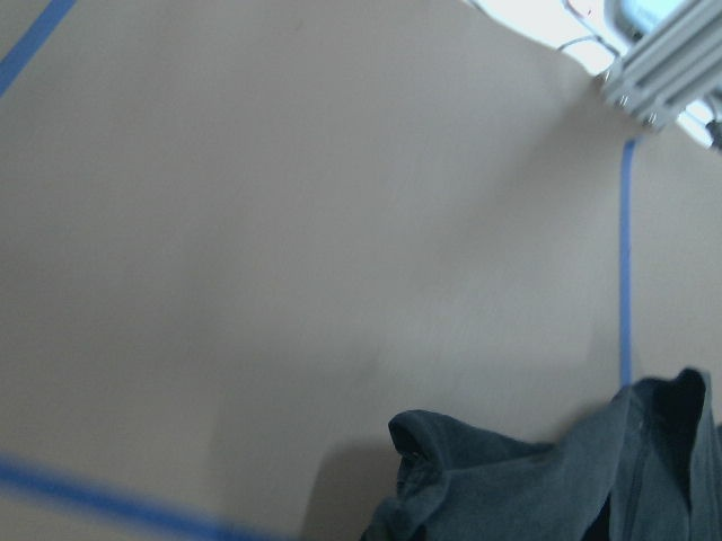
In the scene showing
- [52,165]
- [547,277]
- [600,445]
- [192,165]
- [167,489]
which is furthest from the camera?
[547,277]

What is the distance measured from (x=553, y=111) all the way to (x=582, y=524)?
25.7 centimetres

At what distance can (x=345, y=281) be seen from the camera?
10.41 inches

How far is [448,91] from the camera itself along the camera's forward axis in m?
0.33

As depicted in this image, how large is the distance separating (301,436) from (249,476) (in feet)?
0.09

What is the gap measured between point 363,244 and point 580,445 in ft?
0.51

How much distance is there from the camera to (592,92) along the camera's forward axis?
379mm

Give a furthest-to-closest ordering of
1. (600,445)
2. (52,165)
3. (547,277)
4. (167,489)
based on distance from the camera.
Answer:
(547,277)
(600,445)
(52,165)
(167,489)

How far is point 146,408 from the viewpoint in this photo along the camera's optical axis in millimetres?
214

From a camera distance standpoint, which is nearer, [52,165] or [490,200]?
[52,165]

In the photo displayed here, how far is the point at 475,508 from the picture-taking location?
237 mm

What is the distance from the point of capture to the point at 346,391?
24.5 cm

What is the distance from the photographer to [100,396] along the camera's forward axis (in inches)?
8.25

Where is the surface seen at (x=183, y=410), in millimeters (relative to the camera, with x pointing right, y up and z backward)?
(-74, -57, -218)

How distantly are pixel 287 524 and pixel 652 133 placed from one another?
367mm

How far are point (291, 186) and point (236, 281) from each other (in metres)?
0.06

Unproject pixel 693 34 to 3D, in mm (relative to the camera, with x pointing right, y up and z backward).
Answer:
(248, 179, -390)

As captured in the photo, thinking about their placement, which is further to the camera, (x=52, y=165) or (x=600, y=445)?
(x=600, y=445)

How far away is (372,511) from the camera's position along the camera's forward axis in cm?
23.2

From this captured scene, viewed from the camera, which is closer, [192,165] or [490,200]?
[192,165]

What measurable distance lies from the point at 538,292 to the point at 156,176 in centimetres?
21.6

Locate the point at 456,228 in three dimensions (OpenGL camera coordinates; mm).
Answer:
(54, 26, -300)

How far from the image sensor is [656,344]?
0.33 meters
